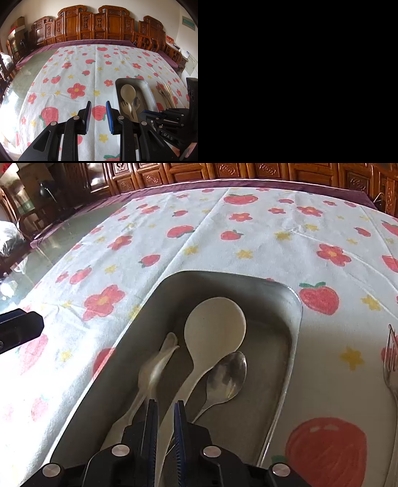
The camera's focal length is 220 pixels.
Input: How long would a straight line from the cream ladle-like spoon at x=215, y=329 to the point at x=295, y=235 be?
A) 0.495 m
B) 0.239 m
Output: B)
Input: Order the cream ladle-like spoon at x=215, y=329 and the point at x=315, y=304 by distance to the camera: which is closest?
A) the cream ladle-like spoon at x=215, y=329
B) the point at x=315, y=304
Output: A)
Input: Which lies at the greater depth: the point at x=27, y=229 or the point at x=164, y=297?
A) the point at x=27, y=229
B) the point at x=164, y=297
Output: A)
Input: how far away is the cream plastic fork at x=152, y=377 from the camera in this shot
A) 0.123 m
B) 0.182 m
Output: B)
